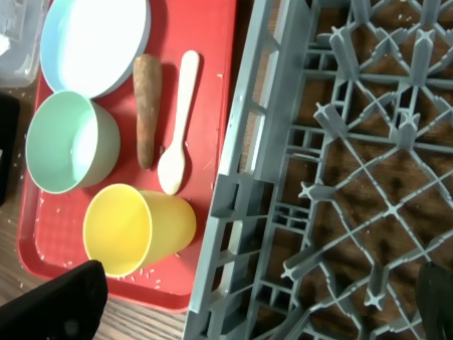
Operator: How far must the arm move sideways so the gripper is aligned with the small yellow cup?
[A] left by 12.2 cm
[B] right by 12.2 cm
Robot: A
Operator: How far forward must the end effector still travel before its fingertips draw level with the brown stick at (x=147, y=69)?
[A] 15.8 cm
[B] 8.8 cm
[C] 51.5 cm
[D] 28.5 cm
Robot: D
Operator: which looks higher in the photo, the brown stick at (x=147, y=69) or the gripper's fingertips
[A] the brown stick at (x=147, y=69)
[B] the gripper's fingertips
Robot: A
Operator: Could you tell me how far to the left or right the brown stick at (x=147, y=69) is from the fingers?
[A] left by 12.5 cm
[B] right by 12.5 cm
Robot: A
